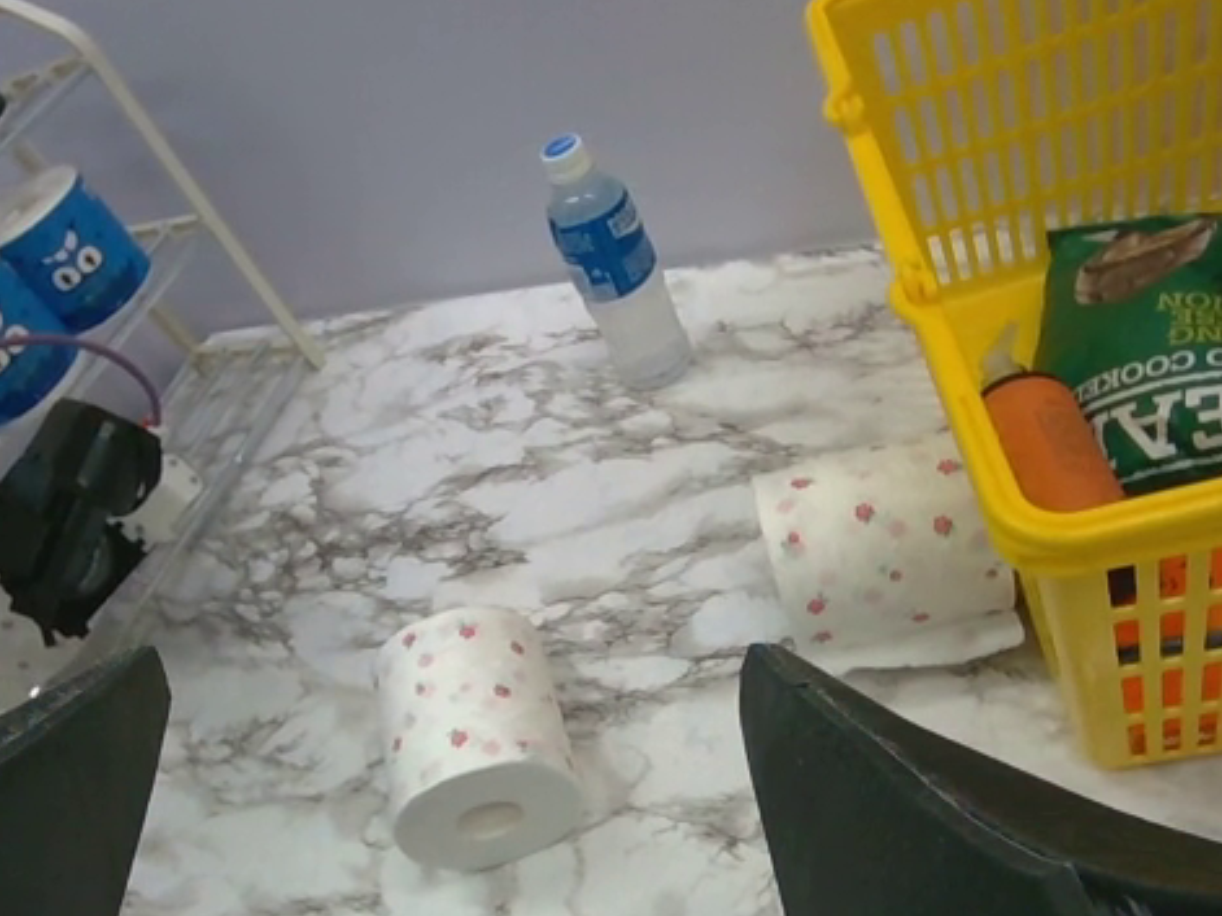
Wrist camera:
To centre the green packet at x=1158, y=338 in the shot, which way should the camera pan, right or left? right
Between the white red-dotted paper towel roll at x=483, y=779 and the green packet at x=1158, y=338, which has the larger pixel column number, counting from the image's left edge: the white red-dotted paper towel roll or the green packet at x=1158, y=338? the green packet
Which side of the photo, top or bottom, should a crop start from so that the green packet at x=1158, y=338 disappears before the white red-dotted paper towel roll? top
